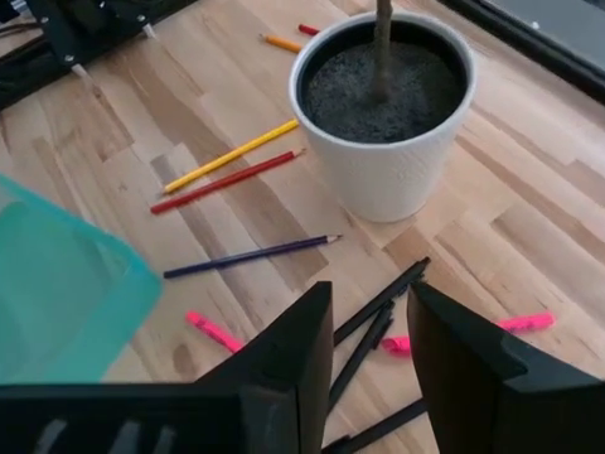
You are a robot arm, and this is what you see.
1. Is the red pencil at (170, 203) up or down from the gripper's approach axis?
down
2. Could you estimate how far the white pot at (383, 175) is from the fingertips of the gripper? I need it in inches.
around 7.5 inches
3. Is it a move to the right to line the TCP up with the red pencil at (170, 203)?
no
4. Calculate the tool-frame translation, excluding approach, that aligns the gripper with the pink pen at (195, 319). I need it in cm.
13.7 centimetres left, 14.9 centimetres down
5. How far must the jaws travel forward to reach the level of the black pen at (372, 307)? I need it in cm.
around 20.6 centimetres
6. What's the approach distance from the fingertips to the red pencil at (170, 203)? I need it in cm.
around 31.2 centimetres
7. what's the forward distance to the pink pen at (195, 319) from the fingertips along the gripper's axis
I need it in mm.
around 216 millimetres
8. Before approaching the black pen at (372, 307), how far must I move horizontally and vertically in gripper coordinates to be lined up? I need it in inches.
0.8 inches right, 5.1 inches down
